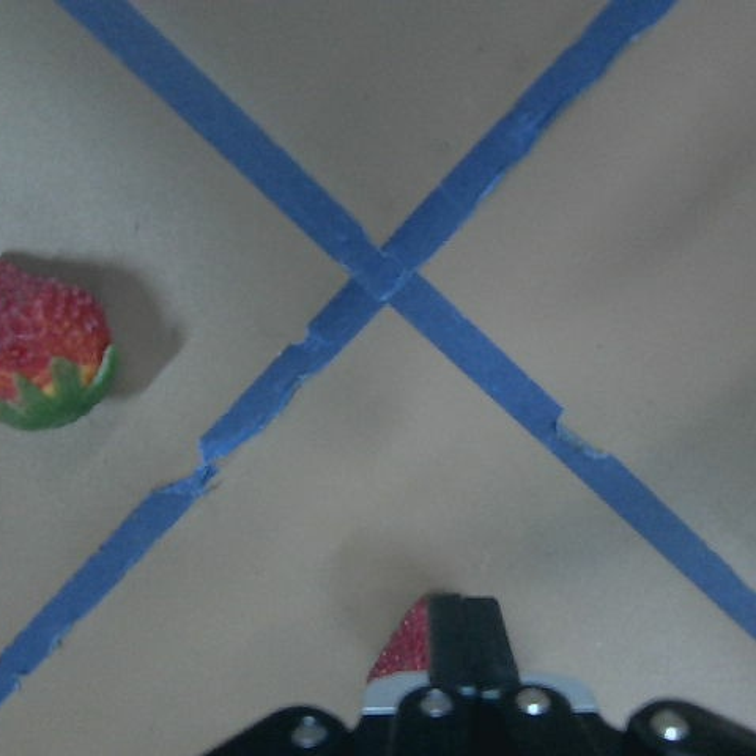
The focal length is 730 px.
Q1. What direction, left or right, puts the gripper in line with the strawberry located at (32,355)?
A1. left

